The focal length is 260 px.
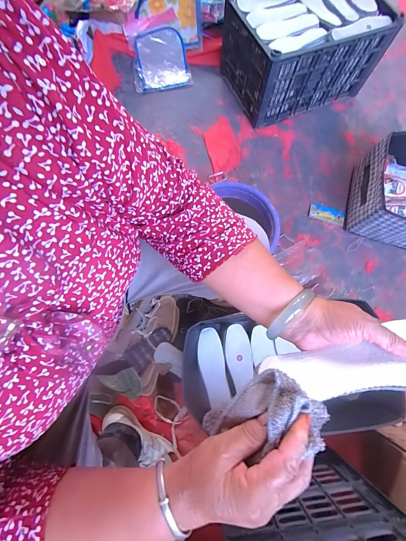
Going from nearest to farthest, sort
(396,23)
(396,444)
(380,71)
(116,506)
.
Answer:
(116,506) < (396,444) < (396,23) < (380,71)

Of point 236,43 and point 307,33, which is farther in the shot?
point 236,43

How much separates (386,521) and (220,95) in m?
1.31

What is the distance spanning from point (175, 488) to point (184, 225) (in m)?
0.25

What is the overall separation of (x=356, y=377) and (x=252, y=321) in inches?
19.57

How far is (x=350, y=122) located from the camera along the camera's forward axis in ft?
3.18

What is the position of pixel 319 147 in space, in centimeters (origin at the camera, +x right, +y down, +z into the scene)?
(45.2, -48.3, 95.4)

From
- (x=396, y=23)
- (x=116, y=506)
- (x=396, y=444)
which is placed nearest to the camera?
(x=116, y=506)

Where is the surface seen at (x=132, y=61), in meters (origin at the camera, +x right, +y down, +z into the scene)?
(-0.315, -0.934, 1.072)

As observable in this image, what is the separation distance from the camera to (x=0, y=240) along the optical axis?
170 mm

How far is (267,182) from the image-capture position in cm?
92.6

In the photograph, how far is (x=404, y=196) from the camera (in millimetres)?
840

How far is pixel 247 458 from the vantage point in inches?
9.34

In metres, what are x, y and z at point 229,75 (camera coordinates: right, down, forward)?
(0.111, -0.831, 1.022)

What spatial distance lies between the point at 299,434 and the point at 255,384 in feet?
0.18

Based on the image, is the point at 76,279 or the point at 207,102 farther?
the point at 207,102

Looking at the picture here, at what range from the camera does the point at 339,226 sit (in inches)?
34.84

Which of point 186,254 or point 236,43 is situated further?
point 236,43

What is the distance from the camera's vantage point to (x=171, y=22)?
1031 mm

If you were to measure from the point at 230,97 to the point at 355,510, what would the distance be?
1279 mm

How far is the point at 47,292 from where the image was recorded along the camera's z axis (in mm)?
208

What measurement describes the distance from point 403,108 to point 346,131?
40.7cm

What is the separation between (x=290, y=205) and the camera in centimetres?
91.0
